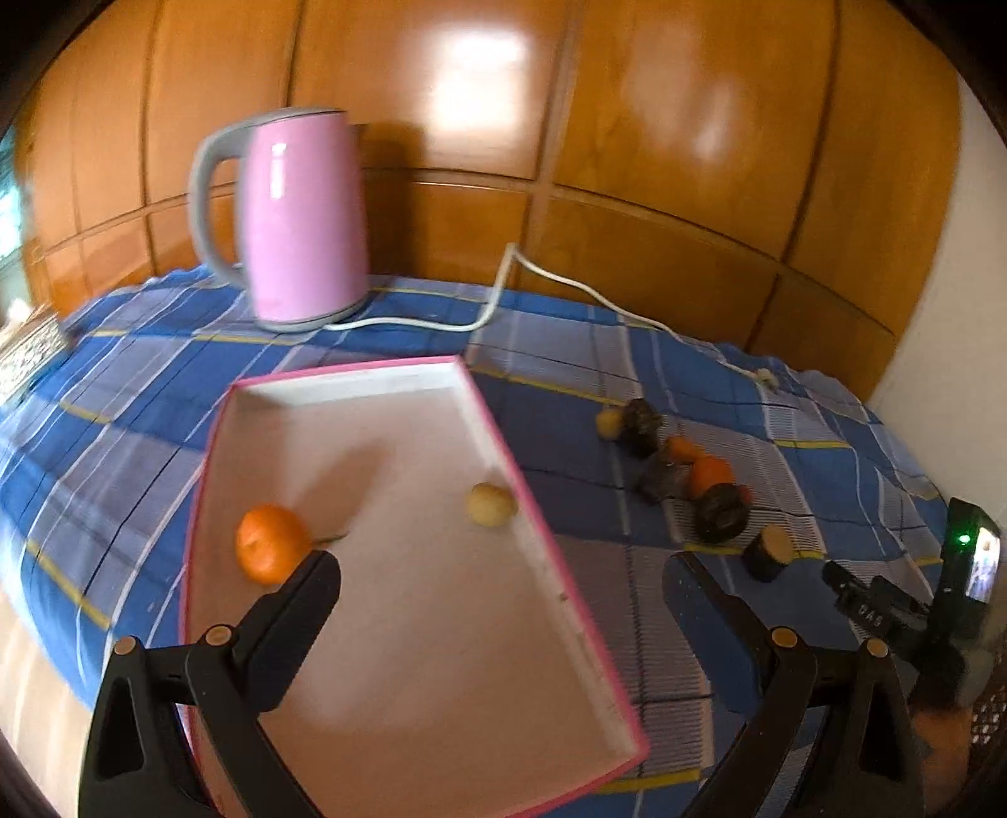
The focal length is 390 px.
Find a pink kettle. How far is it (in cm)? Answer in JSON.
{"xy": [302, 220], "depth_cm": 29.8}
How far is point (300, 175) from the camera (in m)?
0.269
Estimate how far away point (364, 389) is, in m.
0.293
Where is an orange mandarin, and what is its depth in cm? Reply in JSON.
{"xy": [271, 544], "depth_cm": 15.8}
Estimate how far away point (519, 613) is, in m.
0.187
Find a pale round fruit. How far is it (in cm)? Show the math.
Location: (491, 503)
Opposite edges: (466, 505), (517, 505)
Apparent size = 517 - 466 = 51 px
Physical size ≈ 2.8 cm
Depth = focal length * physical size / apparent size = 390 * 2.8 / 51 = 21.4 cm
